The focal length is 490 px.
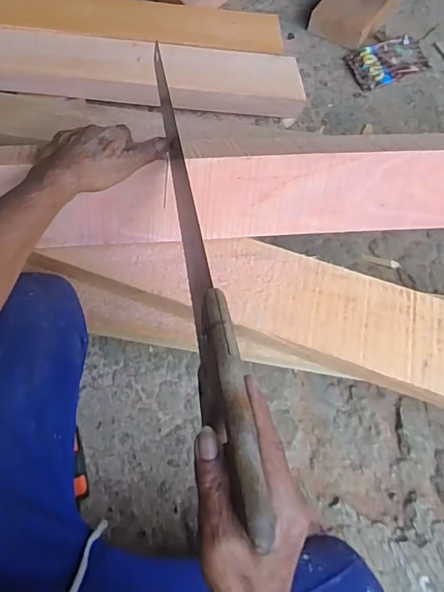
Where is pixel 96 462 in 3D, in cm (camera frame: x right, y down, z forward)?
(-19.1, 22.3, 78.3)

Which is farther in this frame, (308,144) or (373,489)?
(373,489)

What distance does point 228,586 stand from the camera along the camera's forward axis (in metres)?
0.391

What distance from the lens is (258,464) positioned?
1.275 ft

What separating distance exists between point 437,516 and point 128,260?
52.9cm

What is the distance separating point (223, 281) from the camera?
67.0 cm

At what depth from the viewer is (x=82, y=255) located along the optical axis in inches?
25.41

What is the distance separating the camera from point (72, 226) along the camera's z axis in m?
0.579

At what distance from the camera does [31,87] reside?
0.862 m

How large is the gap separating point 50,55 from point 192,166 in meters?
0.509

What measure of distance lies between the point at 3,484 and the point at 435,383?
0.494 meters

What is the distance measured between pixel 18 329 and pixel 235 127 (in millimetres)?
502

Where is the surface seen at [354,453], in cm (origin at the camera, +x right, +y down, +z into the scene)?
(17.6, 20.1, 84.4)

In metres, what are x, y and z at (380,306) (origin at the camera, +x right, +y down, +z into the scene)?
(0.192, -0.003, 0.695)

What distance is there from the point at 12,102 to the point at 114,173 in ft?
1.400

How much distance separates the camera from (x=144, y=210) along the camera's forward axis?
601 mm

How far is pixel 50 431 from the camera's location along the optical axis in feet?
1.810

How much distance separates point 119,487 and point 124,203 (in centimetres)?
41.4

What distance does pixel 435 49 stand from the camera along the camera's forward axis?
1061 millimetres
